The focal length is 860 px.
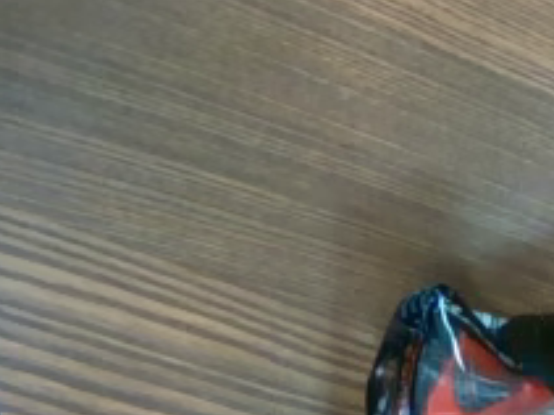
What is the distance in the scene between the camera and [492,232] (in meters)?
0.365

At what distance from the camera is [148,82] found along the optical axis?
33.0cm

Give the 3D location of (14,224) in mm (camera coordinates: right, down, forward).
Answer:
(-91, 5, 328)

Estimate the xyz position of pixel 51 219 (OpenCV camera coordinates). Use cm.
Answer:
(-7.9, 0.3, 33.1)

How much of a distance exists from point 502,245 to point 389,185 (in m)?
0.060

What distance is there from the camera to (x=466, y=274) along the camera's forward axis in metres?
0.365

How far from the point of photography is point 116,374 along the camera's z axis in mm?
342

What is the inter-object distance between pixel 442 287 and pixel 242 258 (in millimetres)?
81

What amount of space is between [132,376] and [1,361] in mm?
46

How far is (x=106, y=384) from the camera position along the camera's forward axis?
0.342 metres

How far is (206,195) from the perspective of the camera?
340mm

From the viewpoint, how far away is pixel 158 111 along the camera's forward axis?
332 mm

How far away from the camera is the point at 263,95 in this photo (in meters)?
0.339

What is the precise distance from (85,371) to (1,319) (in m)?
0.035

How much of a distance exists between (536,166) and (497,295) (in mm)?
60

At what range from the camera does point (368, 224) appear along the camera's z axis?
35.4 cm

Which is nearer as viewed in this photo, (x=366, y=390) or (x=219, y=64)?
(x=219, y=64)

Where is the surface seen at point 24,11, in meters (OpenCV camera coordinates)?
(-0.087, -0.070, 0.319)

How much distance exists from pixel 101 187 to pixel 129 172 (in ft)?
0.038

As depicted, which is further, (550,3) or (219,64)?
(550,3)
